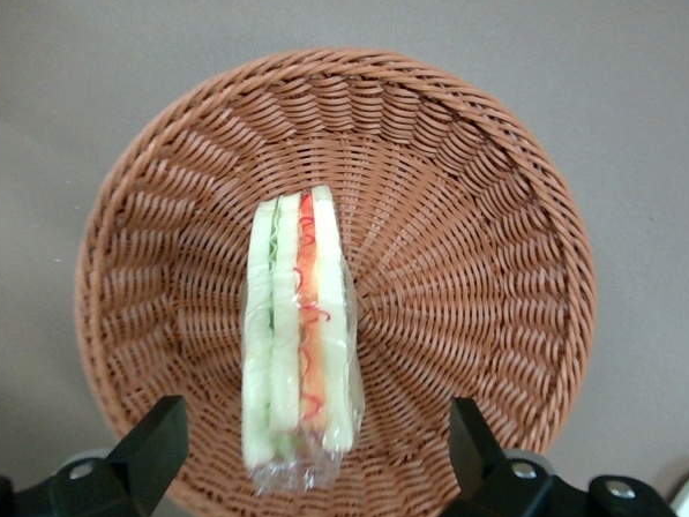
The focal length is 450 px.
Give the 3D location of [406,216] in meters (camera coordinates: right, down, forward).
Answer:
(0.040, -0.027, 0.287)

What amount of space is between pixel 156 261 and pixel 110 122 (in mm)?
97

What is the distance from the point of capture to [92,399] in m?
0.32

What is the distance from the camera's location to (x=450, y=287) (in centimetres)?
28.8

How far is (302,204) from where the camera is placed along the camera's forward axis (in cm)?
25.4

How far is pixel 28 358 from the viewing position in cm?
31.2

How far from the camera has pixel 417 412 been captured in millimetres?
304

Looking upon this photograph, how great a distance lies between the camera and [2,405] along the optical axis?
0.32 m

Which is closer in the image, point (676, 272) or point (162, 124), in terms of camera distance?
point (162, 124)

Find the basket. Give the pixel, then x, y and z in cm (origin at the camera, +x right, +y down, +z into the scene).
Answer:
(467, 254), at (8.0, -0.3, 28.8)

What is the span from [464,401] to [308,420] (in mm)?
75

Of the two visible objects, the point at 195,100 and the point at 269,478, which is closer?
the point at 269,478

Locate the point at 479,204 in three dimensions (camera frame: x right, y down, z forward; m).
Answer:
(0.087, -0.035, 0.287)

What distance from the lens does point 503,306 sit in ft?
0.96

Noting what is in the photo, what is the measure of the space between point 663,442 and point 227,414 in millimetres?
313

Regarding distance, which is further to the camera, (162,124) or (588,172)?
(588,172)

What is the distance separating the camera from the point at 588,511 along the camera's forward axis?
95mm

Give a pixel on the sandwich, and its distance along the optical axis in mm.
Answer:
(297,337), 205 mm

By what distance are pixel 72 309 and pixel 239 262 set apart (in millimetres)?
123
